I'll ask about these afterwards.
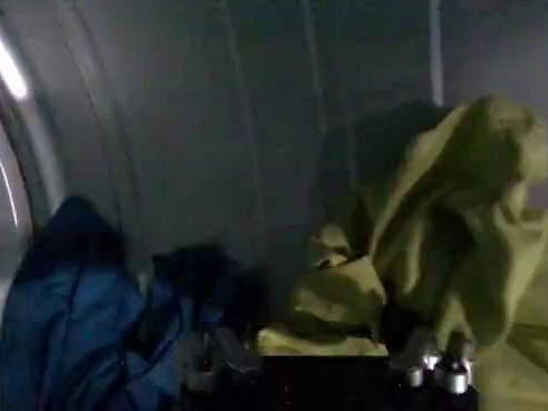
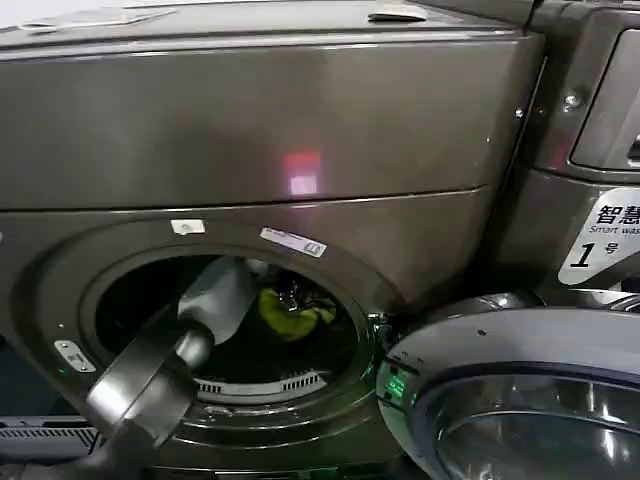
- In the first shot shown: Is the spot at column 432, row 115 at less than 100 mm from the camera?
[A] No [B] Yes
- [A]
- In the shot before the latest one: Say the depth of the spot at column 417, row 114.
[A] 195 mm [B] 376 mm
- [A]
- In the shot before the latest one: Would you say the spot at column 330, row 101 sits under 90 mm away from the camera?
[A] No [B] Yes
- [A]
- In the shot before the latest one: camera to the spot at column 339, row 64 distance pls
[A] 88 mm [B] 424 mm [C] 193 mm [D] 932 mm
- [C]
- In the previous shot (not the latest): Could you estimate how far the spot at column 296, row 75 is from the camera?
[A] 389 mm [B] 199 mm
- [B]
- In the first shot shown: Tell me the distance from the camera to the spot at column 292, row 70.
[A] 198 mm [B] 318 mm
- [A]
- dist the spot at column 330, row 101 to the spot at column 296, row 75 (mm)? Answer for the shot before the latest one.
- 23 mm
